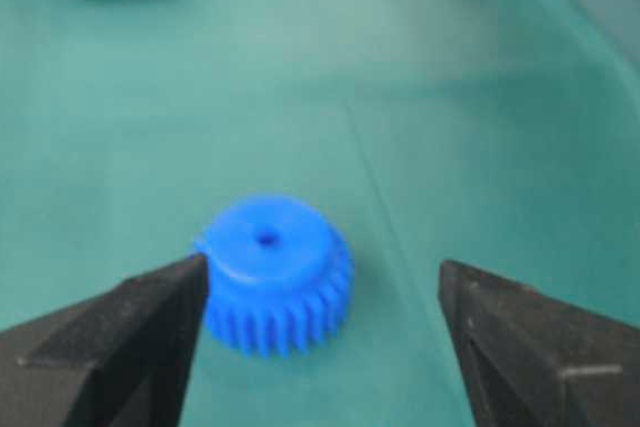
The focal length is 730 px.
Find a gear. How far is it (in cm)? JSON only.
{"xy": [281, 268], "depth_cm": 33.3}
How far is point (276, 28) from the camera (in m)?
0.568
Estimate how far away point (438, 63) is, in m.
0.538
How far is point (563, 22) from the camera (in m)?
0.575
